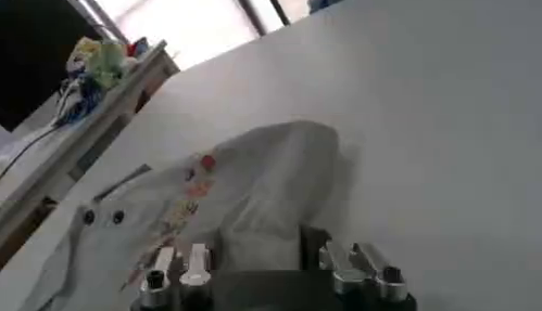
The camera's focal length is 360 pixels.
- closer one? pixel (291, 16) / pixel (189, 14)
= pixel (291, 16)
- Pixel (486, 209) — depth? Answer in millimeters. Leave out the unit.
= 181
- Camera-to-pixel (165, 211) range? Answer in millimeters. Leave out the unit.
= 318
- Could you estimate how far pixel (358, 160) is from the camera? Answer in millimeters. Leave out the unit.
= 257
- need distance pixel (456, 267) to pixel (424, 237)
Answer in millimeters. Leave out the unit.
= 23
